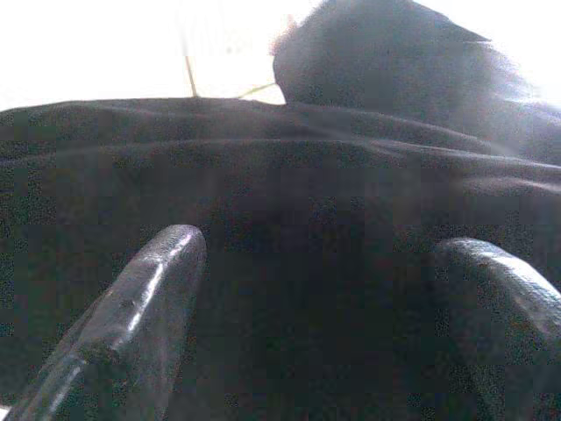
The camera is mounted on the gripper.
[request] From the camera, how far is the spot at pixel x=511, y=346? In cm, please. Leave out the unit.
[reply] 6.7
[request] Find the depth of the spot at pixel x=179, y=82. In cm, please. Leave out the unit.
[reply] 106.0
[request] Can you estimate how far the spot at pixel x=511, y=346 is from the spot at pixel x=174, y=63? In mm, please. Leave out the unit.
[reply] 1135
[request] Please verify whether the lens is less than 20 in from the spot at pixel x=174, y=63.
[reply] no
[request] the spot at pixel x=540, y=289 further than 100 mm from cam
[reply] no
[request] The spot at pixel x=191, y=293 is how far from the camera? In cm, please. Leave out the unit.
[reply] 8.7
